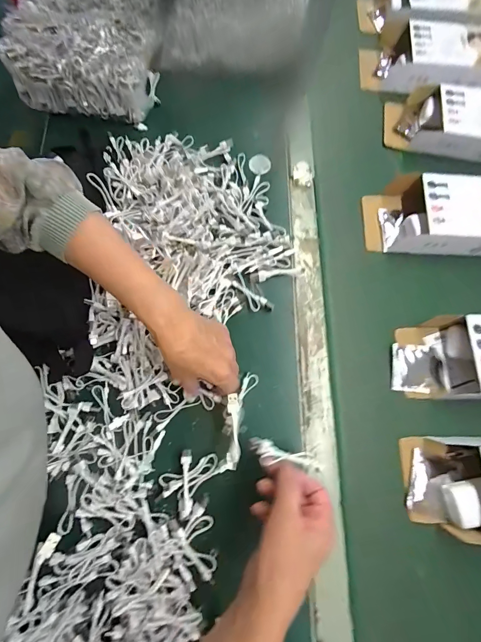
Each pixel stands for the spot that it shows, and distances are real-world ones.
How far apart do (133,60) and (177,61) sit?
0.090m

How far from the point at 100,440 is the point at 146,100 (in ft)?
1.632

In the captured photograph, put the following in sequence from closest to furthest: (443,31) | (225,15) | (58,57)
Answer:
(58,57) → (225,15) → (443,31)

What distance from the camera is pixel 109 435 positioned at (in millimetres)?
399

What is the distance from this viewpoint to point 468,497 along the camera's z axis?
41.6 cm

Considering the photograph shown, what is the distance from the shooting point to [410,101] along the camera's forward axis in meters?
0.556

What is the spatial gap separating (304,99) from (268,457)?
1.882 ft

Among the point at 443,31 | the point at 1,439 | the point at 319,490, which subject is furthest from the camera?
the point at 443,31

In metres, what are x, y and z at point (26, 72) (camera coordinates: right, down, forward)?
(-0.312, -0.362, 0.429)

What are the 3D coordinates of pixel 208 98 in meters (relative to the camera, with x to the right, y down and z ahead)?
(-0.060, -0.397, 0.552)

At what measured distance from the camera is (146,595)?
1.165ft

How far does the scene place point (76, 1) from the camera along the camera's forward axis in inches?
18.24

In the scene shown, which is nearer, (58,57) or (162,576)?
(162,576)

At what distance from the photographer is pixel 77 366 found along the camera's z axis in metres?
0.423

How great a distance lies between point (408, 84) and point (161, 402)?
0.646m

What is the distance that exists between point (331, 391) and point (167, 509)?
0.248 metres

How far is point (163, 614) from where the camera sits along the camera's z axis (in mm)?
341

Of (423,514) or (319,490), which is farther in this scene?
(423,514)

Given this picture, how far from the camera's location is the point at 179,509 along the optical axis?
39.2cm

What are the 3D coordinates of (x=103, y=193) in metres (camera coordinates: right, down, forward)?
(-0.193, -0.179, 0.429)

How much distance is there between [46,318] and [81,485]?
207mm

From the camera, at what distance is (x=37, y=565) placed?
1.187ft

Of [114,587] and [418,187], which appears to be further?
[418,187]
